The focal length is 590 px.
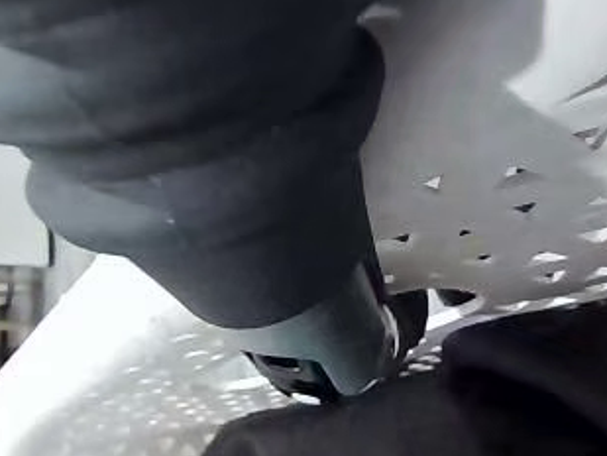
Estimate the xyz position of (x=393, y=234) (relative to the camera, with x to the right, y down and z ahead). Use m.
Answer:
(0.015, 0.001, 0.101)

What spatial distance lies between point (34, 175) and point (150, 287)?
60 millimetres

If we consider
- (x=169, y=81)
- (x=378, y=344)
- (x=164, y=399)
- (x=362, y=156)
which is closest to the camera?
(x=169, y=81)

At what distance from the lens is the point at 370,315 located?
0.096 meters

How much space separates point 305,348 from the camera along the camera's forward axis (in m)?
0.096

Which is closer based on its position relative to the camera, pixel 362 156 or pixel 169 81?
pixel 169 81

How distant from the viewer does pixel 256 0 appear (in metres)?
0.049

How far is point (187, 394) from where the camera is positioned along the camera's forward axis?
17.9 centimetres

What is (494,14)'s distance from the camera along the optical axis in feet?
0.200

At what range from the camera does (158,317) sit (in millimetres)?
128

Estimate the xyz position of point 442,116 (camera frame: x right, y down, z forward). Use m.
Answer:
(0.018, -0.014, 0.075)

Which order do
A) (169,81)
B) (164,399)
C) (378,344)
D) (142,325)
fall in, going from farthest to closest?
(164,399), (142,325), (378,344), (169,81)

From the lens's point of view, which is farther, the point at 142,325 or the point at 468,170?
the point at 142,325

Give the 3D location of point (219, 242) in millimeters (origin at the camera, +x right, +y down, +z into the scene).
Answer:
(-9, 2, 66)

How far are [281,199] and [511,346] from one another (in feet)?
0.269

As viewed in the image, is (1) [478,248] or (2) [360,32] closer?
(2) [360,32]

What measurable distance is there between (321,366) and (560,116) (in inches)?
2.32

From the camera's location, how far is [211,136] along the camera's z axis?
2.21 inches

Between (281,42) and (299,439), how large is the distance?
10.7 centimetres

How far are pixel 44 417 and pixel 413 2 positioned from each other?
17.7 centimetres

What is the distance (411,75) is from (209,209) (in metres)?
0.028

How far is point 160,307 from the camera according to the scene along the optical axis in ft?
0.411

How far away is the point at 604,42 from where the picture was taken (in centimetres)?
6.3
